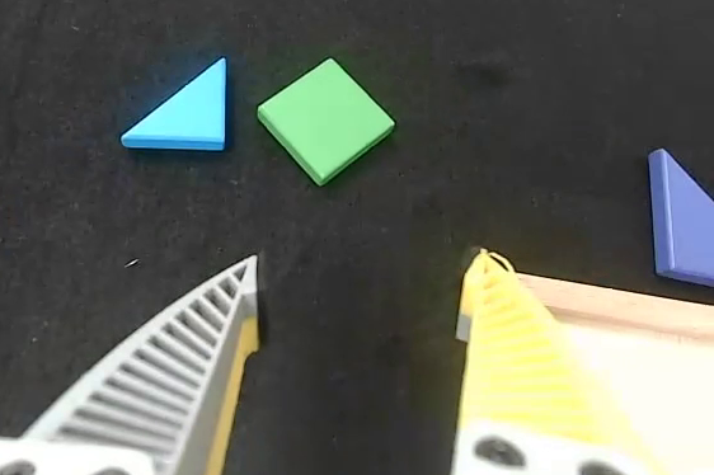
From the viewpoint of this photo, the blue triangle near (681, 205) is 202 mm away.
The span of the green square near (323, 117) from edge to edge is 35 mm.
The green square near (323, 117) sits 199 mm from the camera.
